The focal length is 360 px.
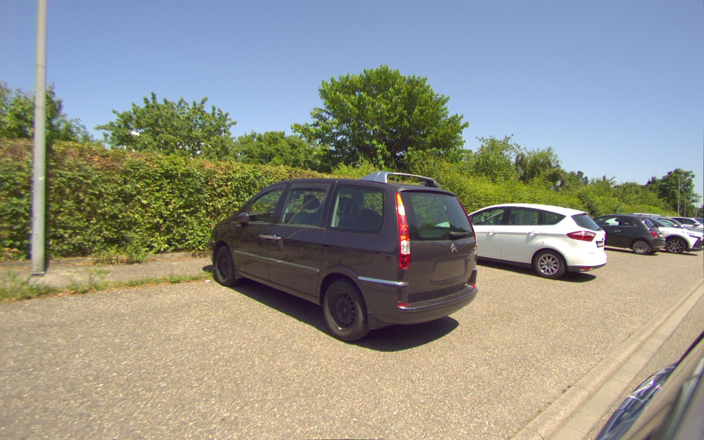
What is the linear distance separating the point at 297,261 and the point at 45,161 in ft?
17.0

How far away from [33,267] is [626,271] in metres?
12.3

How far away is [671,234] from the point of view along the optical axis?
1592 cm

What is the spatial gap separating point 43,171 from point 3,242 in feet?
4.14

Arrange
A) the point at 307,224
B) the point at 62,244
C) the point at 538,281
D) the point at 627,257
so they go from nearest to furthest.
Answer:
1. the point at 307,224
2. the point at 62,244
3. the point at 538,281
4. the point at 627,257

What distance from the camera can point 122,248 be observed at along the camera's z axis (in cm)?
714

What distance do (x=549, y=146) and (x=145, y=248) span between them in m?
28.3

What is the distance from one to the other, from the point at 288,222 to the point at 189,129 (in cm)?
1371

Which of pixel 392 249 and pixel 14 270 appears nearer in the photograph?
pixel 392 249

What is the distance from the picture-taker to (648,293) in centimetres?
696

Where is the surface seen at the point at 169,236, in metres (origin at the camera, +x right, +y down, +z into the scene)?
(-3.63, 0.40, 7.44)

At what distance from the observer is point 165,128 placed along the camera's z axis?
55.9ft

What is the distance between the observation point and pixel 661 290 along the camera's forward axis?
23.8 feet

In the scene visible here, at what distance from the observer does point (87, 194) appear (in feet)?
23.4

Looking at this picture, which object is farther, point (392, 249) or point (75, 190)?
point (75, 190)

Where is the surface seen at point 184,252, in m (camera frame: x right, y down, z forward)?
(-3.39, 0.74, 7.60)

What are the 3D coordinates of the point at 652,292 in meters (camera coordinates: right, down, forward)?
(5.85, 1.42, 6.99)

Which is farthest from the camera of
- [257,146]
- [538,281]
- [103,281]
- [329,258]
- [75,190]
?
[257,146]

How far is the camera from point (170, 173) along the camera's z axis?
24.2ft

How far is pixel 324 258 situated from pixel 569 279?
6.35 metres

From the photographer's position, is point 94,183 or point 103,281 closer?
point 103,281

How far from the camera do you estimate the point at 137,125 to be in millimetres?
16301

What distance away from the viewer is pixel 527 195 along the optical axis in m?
17.9
